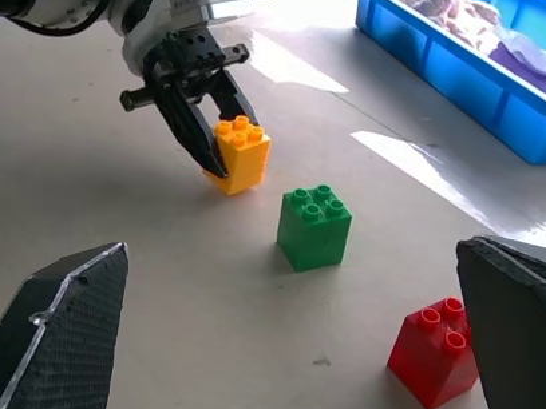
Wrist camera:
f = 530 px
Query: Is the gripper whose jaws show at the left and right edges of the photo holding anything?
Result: No, its jaws are open and nothing is held between them.
Query: distance from the surface at (40, 360) to the red cube at (434, 352) in centimetres? Just the number.
Result: 21.0
Query: Next: depth of the surface at (186, 174) minus depth of the surface at (303, 308). Give it in centimetres. Just the number.
Result: 9.0
Query: Does the surface at (40, 360) lie farther from the camera than the red cube at (434, 352)? Yes or no?
Result: No.
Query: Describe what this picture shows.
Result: A gripper's open jaws frame a green toy brick and a red one, while another robot arm's black gripper is at an orange brick near a blue bin.
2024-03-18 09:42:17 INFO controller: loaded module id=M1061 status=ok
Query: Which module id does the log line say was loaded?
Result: M1061
Query: With the surface at (67, 382) as zero, what's the depth of the surface at (170, 36) in centimetres? Just the number.
Result: 26.9
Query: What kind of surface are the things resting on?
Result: They are on a plain, flat grey surface with patches of bright light on it.
